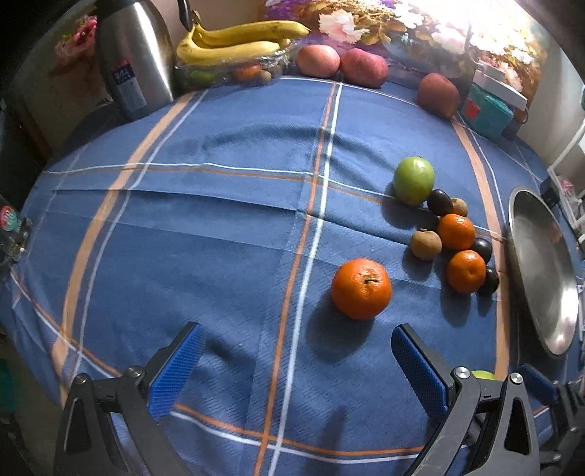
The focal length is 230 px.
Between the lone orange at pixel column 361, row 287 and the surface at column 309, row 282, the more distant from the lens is the surface at column 309, row 282.
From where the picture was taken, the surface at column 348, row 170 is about 19.9 centimeters away.
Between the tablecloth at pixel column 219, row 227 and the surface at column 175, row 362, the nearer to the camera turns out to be the surface at column 175, row 362.
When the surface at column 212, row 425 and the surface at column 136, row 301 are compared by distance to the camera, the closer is the surface at column 212, row 425.
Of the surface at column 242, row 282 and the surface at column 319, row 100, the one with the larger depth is the surface at column 319, row 100.
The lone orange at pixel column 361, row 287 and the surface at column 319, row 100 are 25.9 centimeters apart.
